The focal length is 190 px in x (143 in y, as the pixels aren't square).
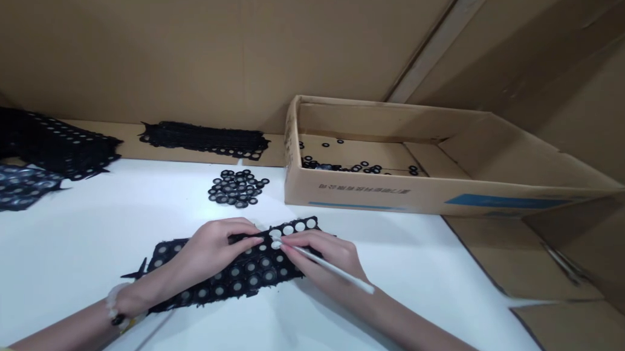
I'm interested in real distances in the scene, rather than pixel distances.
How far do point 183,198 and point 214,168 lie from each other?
10.7cm

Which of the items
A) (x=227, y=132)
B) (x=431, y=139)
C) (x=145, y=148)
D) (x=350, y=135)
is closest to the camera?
(x=145, y=148)

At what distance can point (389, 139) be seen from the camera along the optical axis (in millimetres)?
594

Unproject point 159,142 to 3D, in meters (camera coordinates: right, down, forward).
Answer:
(-0.382, -0.107, 0.408)

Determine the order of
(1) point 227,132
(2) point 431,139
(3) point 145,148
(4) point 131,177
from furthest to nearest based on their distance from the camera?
(2) point 431,139, (1) point 227,132, (3) point 145,148, (4) point 131,177

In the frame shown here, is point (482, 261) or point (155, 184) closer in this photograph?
point (155, 184)

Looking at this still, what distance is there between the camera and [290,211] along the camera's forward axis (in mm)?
372

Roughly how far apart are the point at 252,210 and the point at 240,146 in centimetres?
23.4

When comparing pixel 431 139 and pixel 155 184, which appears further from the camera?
pixel 431 139

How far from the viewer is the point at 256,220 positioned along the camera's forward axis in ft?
1.123

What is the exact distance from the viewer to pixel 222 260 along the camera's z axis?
22.3 cm

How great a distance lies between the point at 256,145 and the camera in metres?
0.483

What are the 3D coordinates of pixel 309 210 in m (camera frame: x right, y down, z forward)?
(-0.009, 0.090, 0.385)

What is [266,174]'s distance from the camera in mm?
425

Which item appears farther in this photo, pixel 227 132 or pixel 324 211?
pixel 227 132

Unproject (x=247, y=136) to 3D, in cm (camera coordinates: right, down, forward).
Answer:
(-18.5, -14.8, 50.4)

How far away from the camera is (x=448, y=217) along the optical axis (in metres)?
0.463

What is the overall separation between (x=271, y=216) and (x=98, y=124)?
0.535 metres

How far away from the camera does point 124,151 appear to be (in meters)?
0.365

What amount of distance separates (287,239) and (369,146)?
1.421ft

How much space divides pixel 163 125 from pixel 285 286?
54.6cm

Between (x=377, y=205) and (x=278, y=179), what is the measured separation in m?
0.209

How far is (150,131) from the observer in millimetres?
416
